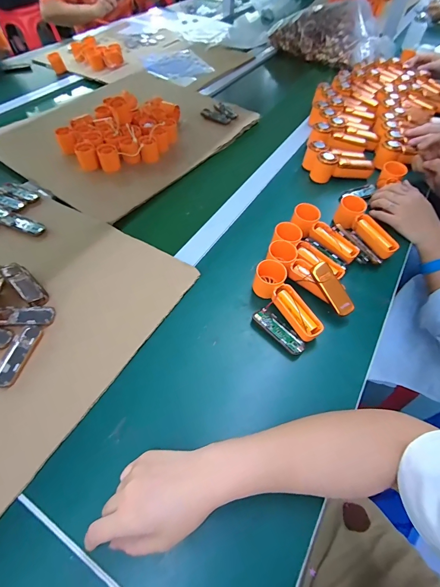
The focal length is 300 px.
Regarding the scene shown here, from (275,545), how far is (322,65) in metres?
1.312

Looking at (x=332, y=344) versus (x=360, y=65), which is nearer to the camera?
(x=332, y=344)

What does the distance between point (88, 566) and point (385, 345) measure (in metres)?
0.664

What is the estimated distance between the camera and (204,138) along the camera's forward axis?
0.716 metres

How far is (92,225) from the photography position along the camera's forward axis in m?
0.539

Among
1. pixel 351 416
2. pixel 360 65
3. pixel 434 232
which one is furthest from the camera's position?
pixel 360 65

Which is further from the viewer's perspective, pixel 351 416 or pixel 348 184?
pixel 348 184

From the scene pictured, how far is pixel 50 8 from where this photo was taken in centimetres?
115.2

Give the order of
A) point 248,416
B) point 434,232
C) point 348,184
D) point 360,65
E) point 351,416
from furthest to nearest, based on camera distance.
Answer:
1. point 360,65
2. point 348,184
3. point 434,232
4. point 248,416
5. point 351,416

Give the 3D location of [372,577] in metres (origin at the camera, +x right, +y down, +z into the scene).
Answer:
(0.192, 0.358, 0.379)

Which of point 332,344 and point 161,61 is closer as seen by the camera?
point 332,344

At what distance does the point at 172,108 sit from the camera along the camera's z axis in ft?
2.428

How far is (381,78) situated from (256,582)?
116.7cm

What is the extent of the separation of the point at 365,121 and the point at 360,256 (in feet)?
1.446

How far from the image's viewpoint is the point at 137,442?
0.348 meters

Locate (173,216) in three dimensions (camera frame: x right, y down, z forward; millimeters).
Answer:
(-89, -148, 580)

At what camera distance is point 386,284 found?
488 mm

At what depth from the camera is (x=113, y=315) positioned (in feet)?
1.472

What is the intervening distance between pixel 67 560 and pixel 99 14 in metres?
1.660

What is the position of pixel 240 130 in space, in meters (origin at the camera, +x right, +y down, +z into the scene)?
(0.052, -0.411, 0.758)

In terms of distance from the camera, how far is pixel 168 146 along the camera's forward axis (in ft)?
2.233

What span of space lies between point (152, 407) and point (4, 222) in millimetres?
422

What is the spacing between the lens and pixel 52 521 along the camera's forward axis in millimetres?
297
